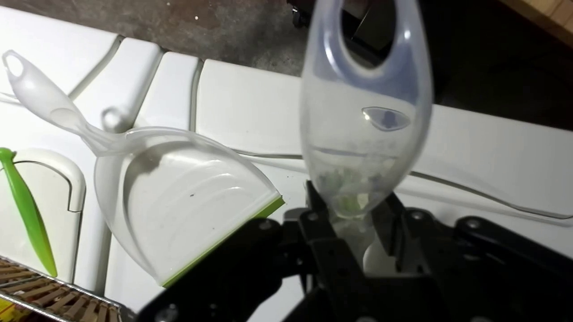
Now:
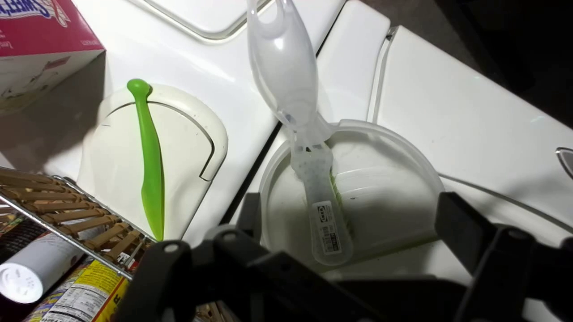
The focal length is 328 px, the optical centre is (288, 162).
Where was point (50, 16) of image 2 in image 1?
out of view
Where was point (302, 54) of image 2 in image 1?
[46, 86]
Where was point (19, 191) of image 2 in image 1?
out of view
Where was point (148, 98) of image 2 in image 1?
[14, 160]
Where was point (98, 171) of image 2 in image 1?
out of view
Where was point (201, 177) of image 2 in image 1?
[69, 210]
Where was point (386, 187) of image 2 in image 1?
[216, 177]
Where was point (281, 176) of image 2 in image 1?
[132, 192]
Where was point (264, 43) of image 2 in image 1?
[18, 86]
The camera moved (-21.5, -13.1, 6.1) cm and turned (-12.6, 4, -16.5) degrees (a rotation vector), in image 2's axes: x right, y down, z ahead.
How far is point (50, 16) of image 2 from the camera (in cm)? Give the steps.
In image 1: out of view, so can't triangulate
Depth by eye ≈ 25.8 cm
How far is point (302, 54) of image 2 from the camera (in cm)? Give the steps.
In image 1: (46, 86)
Lens distortion: small
With the camera's turn undone = (46, 86) rotated by (12.6, -4, 16.5) degrees = (28, -86)
Shift in x = 28 - 302 = -274 px
Pixels from centre = 28 - 288 = -260 px
Depth = (focal length · move right - pixels from centre · move ahead) / shift = (328 · (-21.5) - (-260) · 6.1) / (-274) = (-7052 - (-1586)) / (-274) = -5466 / (-274) = 19.9 cm
